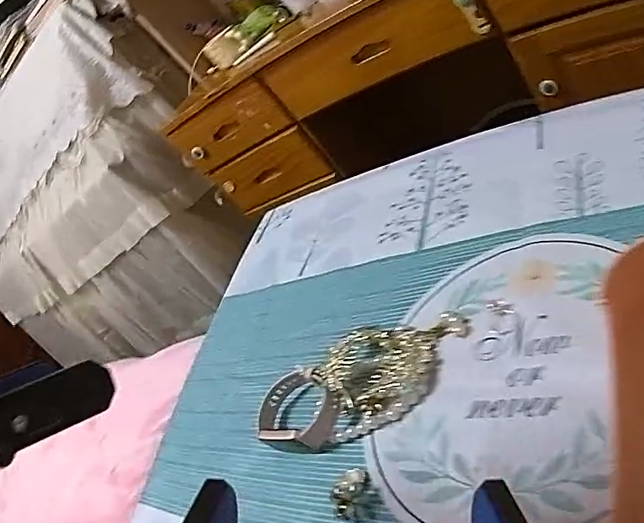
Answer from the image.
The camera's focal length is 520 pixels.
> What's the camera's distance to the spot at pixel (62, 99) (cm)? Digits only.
133.5
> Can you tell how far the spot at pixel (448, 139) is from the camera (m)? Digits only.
1.438
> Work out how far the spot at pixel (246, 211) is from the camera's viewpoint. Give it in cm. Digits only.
141.2
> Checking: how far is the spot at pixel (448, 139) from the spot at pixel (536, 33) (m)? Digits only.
0.624
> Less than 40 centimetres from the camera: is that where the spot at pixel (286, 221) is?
No.
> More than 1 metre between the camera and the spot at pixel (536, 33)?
No.
